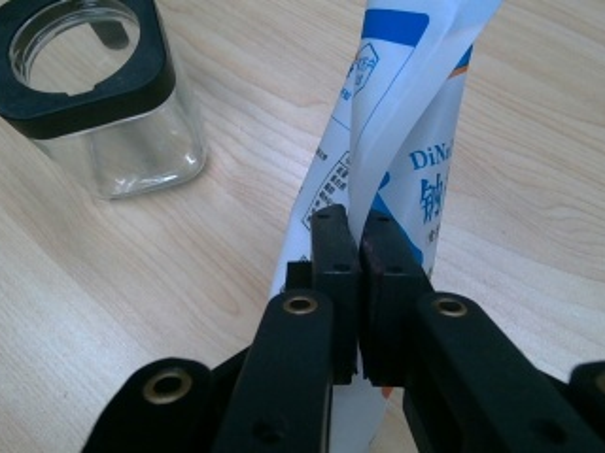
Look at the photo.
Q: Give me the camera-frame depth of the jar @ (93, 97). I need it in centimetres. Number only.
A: 16.6
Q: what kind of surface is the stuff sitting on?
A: It's a light wood-grain tabletop.
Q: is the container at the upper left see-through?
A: Yes, its body is clear.
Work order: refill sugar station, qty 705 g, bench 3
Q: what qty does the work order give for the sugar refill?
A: The work order gives 705 g.
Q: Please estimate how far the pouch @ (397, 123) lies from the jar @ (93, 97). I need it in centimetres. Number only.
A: 13.2
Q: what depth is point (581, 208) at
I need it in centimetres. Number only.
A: 22.2
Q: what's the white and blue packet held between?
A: The black gripper jaws
